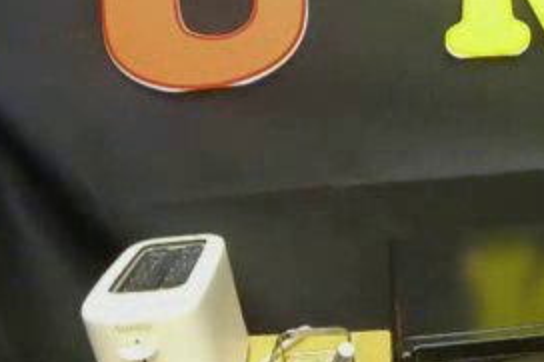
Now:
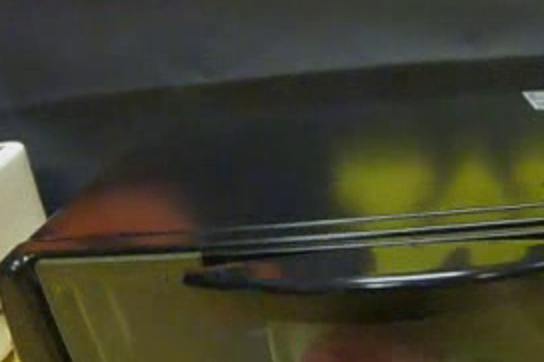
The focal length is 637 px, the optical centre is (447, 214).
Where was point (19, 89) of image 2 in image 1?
[194, 183]
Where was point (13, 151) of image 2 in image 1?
[216, 242]
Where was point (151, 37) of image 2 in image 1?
[316, 143]
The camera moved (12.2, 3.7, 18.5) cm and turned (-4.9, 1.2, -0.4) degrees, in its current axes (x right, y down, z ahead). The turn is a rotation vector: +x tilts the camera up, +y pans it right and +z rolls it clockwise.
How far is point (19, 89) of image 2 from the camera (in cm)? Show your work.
Same point in image 1: (194, 183)
Lens distortion: too large to triangulate
Estimated depth ≈ 55.3 cm
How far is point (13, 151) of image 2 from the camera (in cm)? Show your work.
Same point in image 1: (216, 242)
Lens distortion: too large to triangulate
Estimated depth ≈ 47.9 cm
